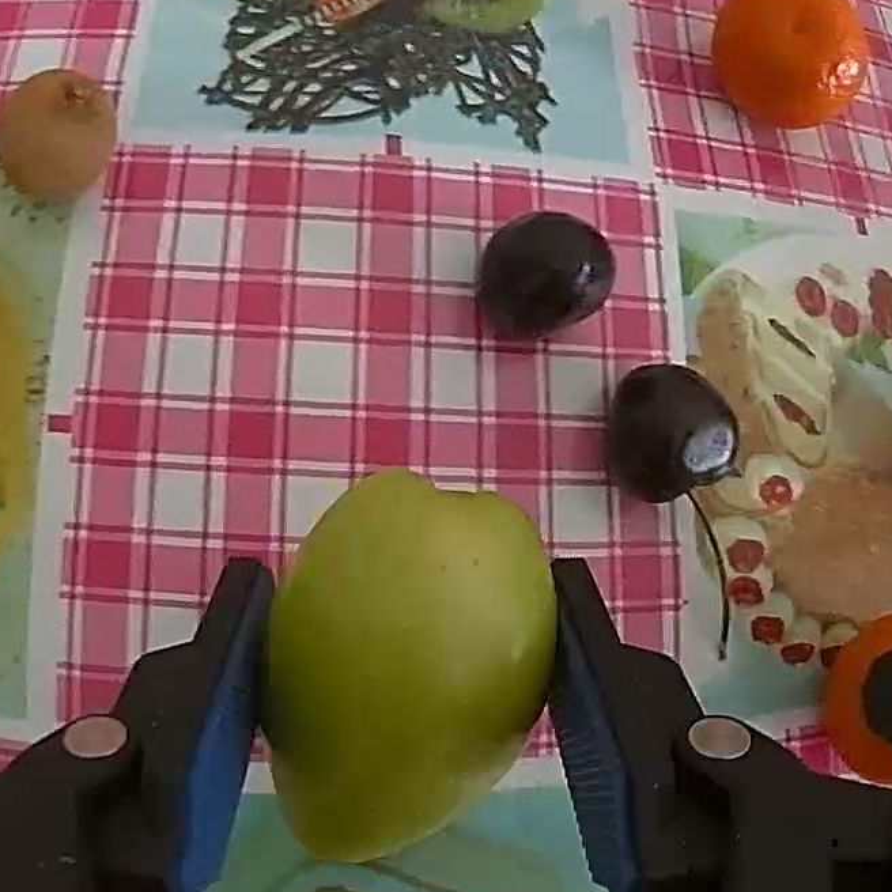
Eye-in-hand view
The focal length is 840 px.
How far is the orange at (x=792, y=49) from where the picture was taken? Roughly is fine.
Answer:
The depth is 168 mm.
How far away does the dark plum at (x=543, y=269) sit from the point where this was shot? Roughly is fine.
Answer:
It's roughly 153 mm from the lens.
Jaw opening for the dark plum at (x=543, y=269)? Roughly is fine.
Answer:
About 28 mm across.
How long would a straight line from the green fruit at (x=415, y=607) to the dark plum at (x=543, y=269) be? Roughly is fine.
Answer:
Somewhere around 79 mm.
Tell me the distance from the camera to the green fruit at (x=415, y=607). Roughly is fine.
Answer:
Depth: 93 mm.
